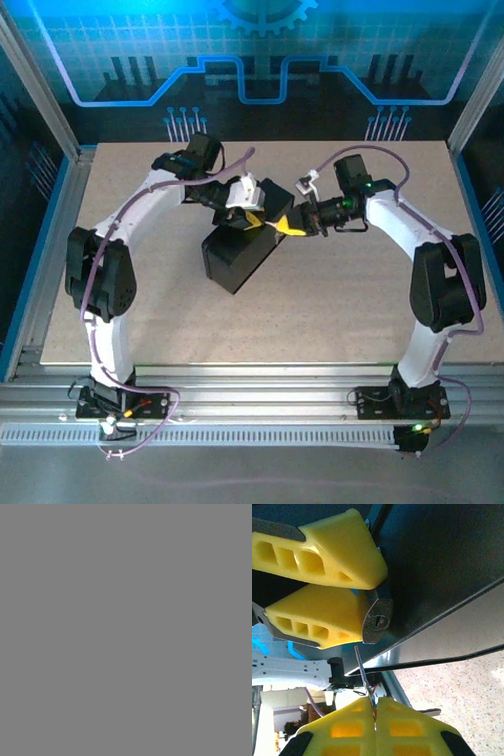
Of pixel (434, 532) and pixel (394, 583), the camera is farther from pixel (394, 583).
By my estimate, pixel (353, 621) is 116 mm from the camera.
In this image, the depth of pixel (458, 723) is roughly 298 mm.
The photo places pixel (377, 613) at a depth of 93 mm.
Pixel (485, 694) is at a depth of 258 mm.
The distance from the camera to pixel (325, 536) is 83 mm.
